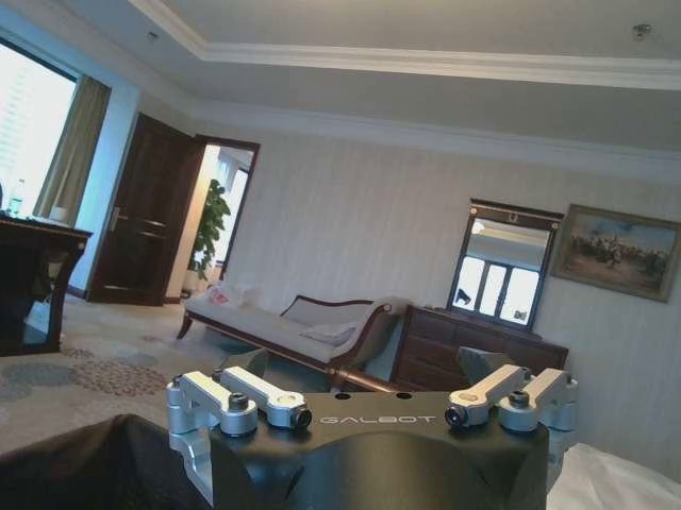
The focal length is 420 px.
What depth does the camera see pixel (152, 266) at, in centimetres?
485.6 centimetres.
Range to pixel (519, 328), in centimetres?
349.5 centimetres.
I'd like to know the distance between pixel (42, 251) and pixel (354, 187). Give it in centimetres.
264.4 centimetres.
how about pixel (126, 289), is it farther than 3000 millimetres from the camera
Yes.
